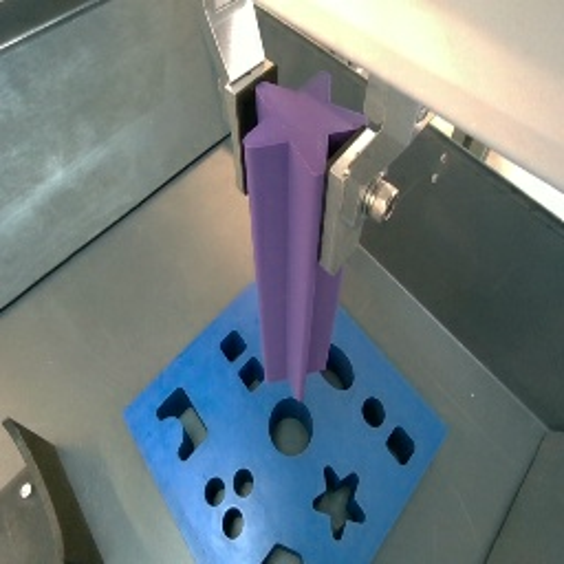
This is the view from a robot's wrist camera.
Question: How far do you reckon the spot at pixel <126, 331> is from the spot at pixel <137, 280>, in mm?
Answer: About 58 mm.

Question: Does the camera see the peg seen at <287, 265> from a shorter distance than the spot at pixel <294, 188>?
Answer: No.

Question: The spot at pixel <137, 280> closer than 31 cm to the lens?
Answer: No.

